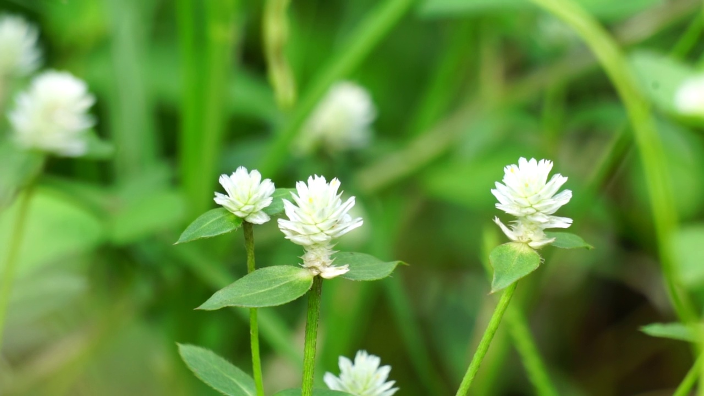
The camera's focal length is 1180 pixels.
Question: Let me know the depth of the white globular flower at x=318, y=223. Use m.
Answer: approx. 0.240 m

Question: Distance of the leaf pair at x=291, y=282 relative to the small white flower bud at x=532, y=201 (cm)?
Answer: approx. 5.3 cm

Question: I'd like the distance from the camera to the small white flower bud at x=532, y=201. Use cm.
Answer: approx. 24.5 cm

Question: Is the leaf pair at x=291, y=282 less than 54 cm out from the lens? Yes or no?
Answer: yes

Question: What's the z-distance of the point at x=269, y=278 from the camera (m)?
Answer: approx. 0.245 m

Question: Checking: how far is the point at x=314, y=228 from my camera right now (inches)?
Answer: approx. 9.5 in

